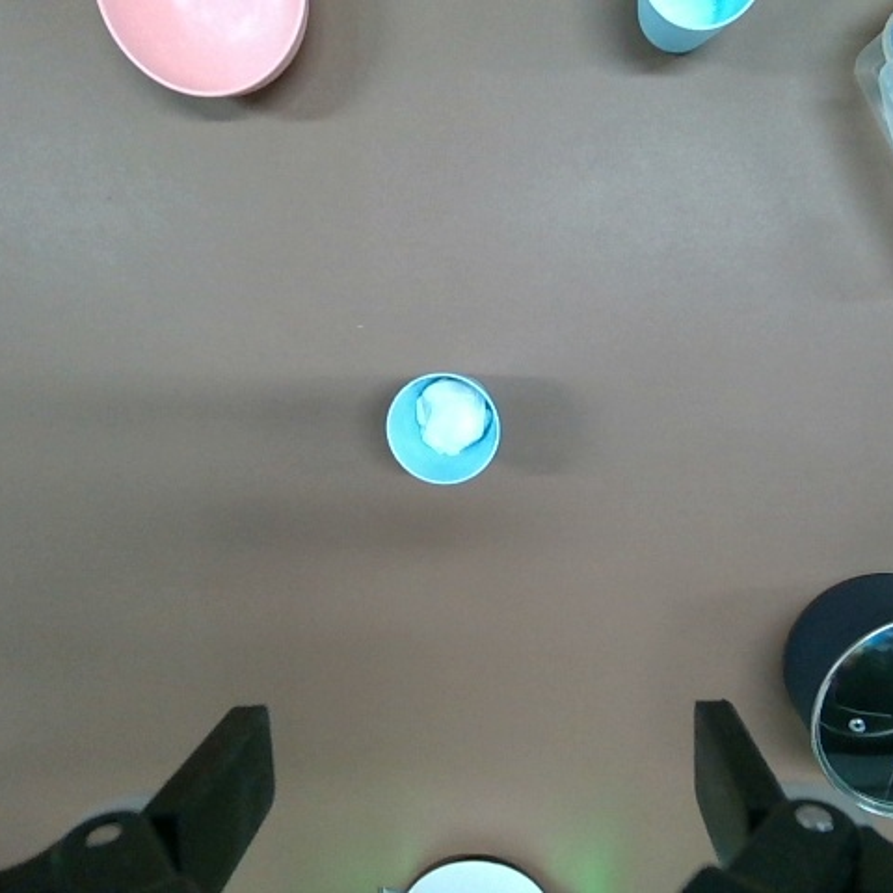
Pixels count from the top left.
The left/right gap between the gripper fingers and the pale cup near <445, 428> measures 53 millimetres left.
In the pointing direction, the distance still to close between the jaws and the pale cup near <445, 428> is 403 millimetres.
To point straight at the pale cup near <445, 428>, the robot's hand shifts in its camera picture up.
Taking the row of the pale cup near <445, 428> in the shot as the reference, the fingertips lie below it.
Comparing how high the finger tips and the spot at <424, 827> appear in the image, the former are higher.
